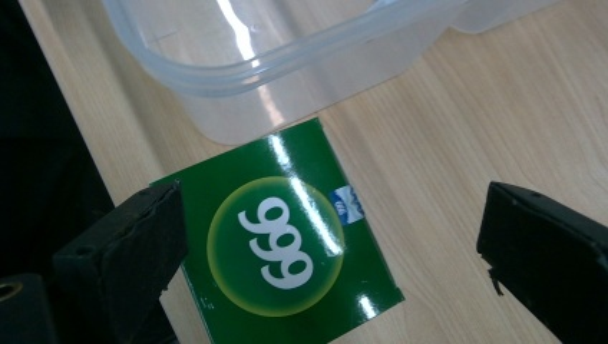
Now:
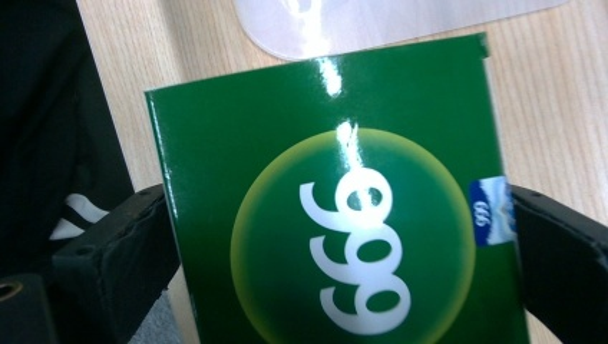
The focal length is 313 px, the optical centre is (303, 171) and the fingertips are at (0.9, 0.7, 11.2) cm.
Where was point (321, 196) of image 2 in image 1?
[250, 217]
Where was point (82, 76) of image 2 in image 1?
[82, 188]
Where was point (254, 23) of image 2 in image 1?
[205, 126]
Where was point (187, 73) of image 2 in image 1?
[165, 168]
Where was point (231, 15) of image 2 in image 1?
[189, 124]
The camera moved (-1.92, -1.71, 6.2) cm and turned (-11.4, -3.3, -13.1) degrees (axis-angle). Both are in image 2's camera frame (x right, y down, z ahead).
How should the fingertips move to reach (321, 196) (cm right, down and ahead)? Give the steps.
In image 1: (250, 217)
Lens distortion: small
Corrected for the turn = (250, 217) rotated by (11.4, 3.3, 13.1) degrees = (267, 144)
Parallax in x = 267 − 321 = -54 px
Pixels from centre = 267 − 303 = -36 px
Depth = (focal length × move right − pixels from centre × move ahead) / parallax = (313 × (-1.92) − (-36) × 6.2) / (-54) = (-600.96 − (-223.2)) / (-54) = -377.76 / (-54) = 7.0 cm
Right of the camera = (x − centre x) × depth / focal length = (321 − 303) × 7.0 / 313 = 0.4 cm
Down from the camera = (y − centre y) × depth / focal length = (196 − 171) × 7.0 / 313 = 0.6 cm
From the fingertips = (right, down, depth) − fingertips = (0.4, 0.6, 7.0) − (0.9, 0.7, 11.2) = (-0.5, -0.1, -4.2) cm
Between the fingers? maybe
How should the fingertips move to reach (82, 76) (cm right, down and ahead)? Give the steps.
In image 1: (82, 188)
Lens distortion: small
Corrected for the turn = (82, 188) rotated by (11.4, 3.3, 13.1) degrees = (112, 78)
Parallax in x = 112 − 82 = 30 px
Pixels from centre = 112 − 303 = -191 px
Depth = (focal length × move right − pixels from centre × move ahead) / parallax = (313 × (-1.92) − (-191) × 6.2) / 30 = (-600.96 − (-1184.2)) / 30 = 583.24 / 30 = 19.4 cm
Right of the camera ≈ -13.9 cm
Down from the camera ≈ -5.9 cm
From the fingertips = (right, down, depth) − fingertips = (-13.9, -5.9, 19.4) − (0.9, 0.7, 11.2) = (-14.8, -6.6, 8.2) cm
Between the fingers? no
